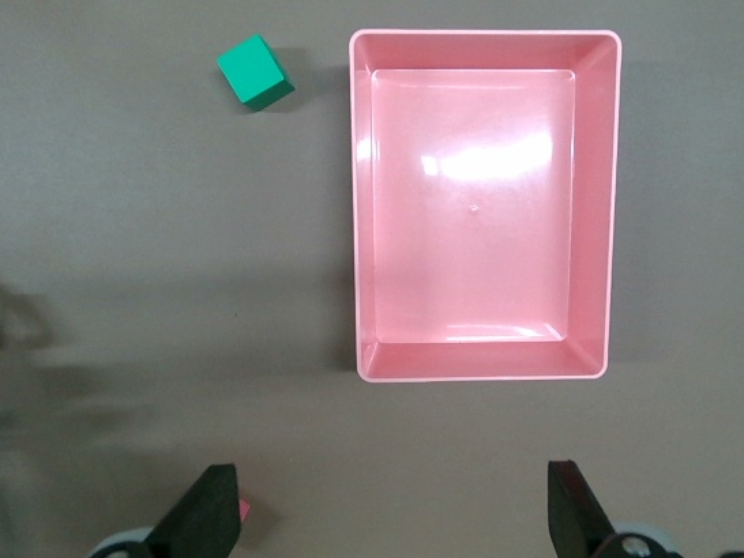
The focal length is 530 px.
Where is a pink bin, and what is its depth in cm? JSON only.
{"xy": [357, 208], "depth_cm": 48.6}
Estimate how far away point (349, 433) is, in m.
0.61
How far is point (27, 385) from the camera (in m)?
0.59
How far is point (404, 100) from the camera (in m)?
0.56
